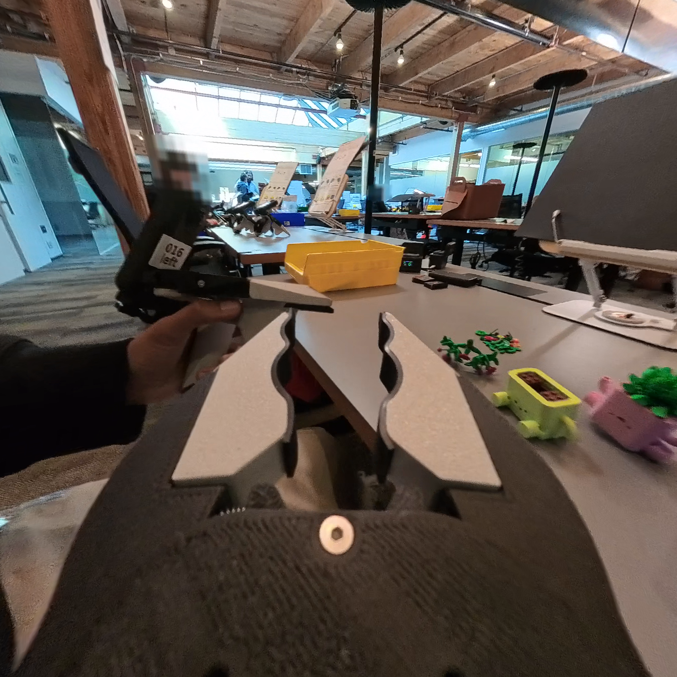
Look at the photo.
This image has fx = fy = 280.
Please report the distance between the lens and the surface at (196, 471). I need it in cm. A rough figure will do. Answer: 6 centimeters.
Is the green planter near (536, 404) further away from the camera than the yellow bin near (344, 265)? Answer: No.
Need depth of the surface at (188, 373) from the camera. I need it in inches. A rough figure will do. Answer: 10 inches.
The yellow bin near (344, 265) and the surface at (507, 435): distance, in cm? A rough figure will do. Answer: 69 centimeters.
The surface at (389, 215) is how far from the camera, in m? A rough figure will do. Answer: 3.06 meters.
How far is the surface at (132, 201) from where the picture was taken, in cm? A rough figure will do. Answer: 162 centimeters.
